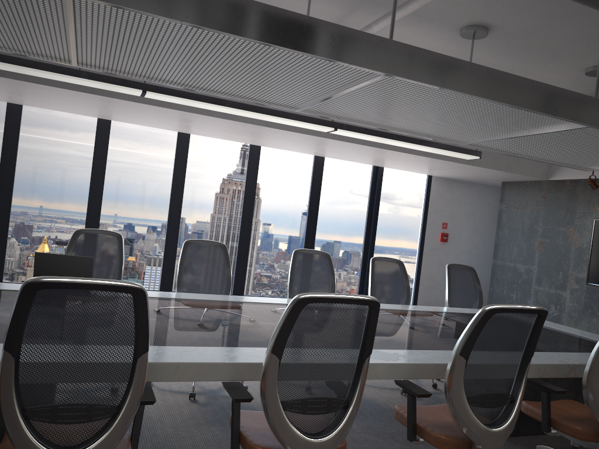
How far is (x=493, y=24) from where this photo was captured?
4563 mm

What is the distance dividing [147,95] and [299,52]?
8.89ft

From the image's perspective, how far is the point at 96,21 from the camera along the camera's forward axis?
263cm

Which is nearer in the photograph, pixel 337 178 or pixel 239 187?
pixel 239 187

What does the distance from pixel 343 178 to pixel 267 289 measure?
232 centimetres

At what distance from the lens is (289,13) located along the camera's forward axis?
2633mm

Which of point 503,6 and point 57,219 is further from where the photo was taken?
point 57,219

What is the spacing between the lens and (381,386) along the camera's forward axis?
4.79 metres

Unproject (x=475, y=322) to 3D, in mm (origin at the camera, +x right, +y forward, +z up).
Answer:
(819, 2410, -455)

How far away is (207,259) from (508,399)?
109 inches

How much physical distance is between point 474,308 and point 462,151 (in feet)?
6.22

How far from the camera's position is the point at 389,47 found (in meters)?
2.86

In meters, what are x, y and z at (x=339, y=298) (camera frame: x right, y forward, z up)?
(0.16, 2.01, -0.29)

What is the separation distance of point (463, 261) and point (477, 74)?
290 inches

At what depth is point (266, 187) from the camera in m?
8.50

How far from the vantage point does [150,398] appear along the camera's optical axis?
2.11 m

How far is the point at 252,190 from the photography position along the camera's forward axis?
840cm

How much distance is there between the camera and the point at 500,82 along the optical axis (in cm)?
317

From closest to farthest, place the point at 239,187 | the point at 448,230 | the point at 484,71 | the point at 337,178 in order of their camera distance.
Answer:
the point at 484,71
the point at 239,187
the point at 337,178
the point at 448,230

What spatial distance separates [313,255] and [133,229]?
3.73 m

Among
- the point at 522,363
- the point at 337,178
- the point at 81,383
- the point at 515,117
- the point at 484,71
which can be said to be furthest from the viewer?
the point at 337,178

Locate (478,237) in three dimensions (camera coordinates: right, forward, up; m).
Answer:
(3.49, 10.10, -0.26)

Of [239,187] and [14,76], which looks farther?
[239,187]
